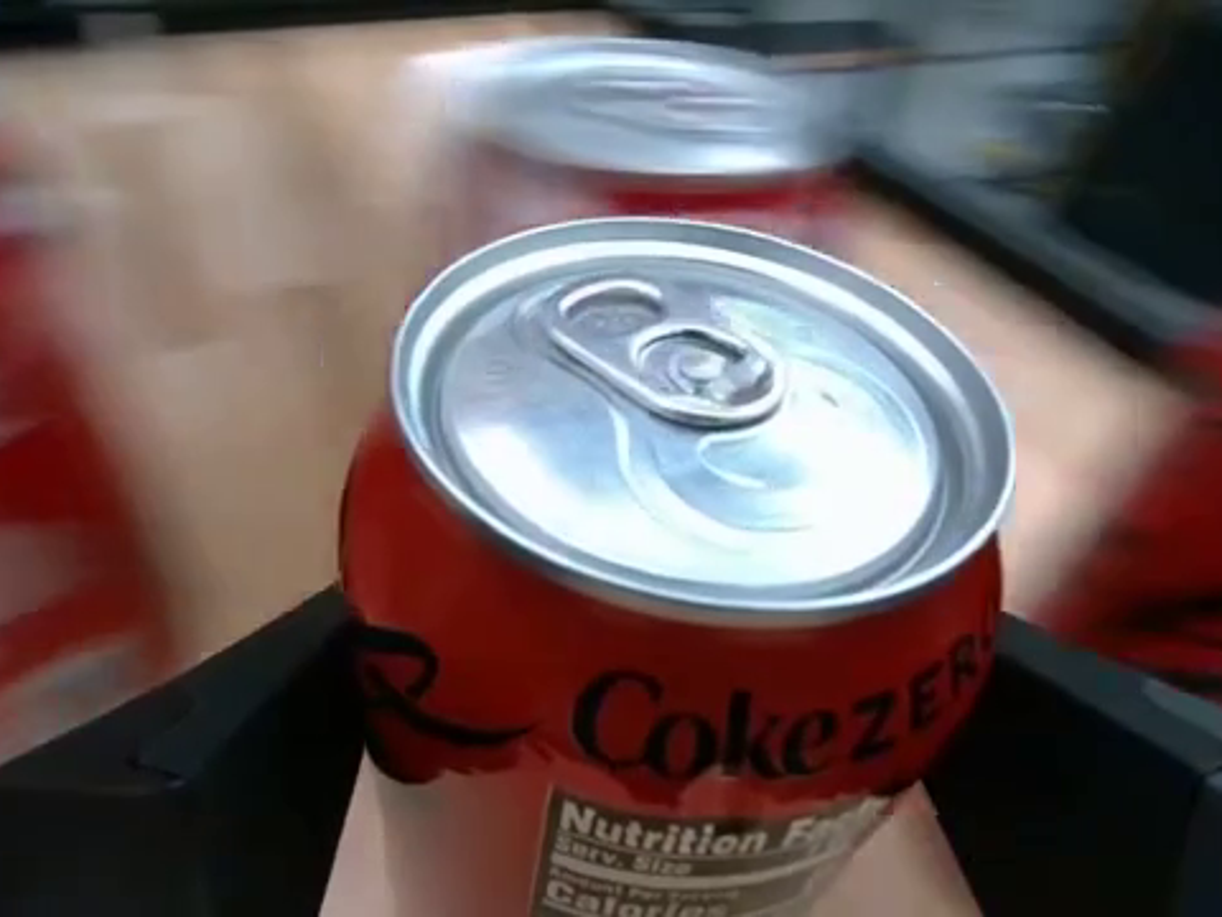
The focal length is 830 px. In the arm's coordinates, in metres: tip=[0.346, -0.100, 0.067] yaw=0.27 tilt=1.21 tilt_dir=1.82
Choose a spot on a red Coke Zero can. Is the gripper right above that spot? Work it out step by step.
Red Coke Zero can: at (683, 587)
Where the gripper would land: (640, 601)
Offset right in the picture ≈ -0.004 m
Offset up in the picture ≈ -0.032 m
Picture right, in the arm's axes = (cos(yaw), sin(yaw)) = (cos(0.27), sin(0.27)) = (0.964, 0.267)
Picture up, in the arm's axes = (-sin(yaw), cos(yaw)) = (-0.267, 0.964)
Move = offset right · picture right + offset up · picture up = -0.004 · (0.964, 0.267) + (-0.032) · (-0.267, 0.964) = (0.005, -0.032) m
Target = tip + move = (0.346, -0.100) + (0.005, -0.032) = (0.351, -0.132) m
Distance to move = √(0.005² + (-0.032)²) = 0.032 m
Lined up (within 0.02 m)? 0.032 ≥ 0.02, so no
